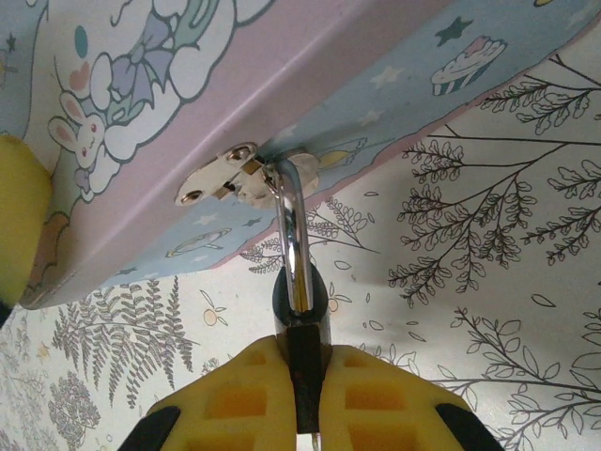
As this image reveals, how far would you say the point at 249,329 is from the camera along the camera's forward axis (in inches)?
6.24

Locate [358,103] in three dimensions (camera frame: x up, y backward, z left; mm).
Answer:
(25, -74, -11)

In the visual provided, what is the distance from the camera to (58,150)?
9.2cm

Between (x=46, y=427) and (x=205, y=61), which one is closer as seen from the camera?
(x=205, y=61)

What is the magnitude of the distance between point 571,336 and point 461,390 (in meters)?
0.03

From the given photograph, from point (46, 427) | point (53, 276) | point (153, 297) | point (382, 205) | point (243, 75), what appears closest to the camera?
point (243, 75)

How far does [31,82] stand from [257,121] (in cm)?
8.0

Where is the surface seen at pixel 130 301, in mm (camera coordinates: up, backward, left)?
(-43, -209, 99)

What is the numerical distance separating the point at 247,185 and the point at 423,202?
0.06 metres

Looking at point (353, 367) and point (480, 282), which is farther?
point (480, 282)

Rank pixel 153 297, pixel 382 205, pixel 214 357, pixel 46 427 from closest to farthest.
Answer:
1. pixel 382 205
2. pixel 214 357
3. pixel 153 297
4. pixel 46 427

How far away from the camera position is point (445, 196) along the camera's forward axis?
112mm

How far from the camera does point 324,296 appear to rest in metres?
0.08

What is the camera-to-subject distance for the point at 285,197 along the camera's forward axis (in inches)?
2.92

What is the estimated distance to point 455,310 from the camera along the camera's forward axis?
111 mm

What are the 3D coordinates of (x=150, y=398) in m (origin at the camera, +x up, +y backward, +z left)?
(-0.096, -0.201, 0.084)

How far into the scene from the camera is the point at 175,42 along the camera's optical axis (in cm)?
6.6

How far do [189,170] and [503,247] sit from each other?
8.7 centimetres

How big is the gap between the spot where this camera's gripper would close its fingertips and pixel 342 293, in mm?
43

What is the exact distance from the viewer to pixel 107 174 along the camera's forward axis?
8.0cm

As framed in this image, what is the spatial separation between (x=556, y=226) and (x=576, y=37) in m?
0.05

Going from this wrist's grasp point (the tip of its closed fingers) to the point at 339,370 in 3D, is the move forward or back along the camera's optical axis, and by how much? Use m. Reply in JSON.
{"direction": "back", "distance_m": 0.018}

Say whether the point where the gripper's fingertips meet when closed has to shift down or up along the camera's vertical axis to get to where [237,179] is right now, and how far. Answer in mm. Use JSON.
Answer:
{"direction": "up", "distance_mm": 45}

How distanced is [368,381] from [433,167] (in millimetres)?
70

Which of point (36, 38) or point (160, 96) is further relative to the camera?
point (36, 38)

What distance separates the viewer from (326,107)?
69 mm

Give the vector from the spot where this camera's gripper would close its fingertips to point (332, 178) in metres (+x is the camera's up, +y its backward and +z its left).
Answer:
(0.050, -0.021, -0.008)
